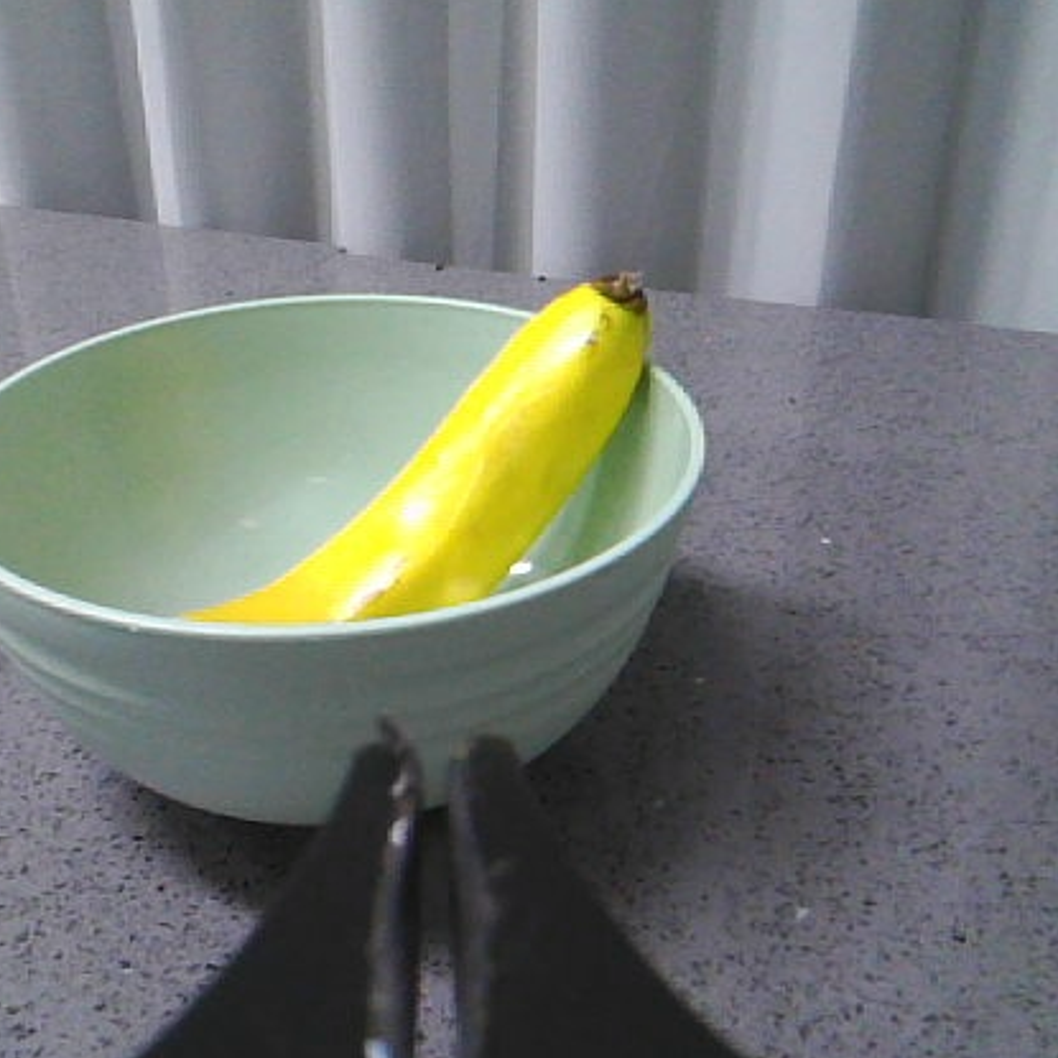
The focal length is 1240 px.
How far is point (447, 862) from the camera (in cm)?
8.8
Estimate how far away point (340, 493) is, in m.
0.415
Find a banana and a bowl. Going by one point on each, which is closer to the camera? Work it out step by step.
Banana: at (513, 449), depth ≈ 34.2 cm
Bowl: at (144, 475), depth ≈ 39.5 cm
Depths: 34.2 < 39.5
Answer: banana
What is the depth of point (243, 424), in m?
0.411
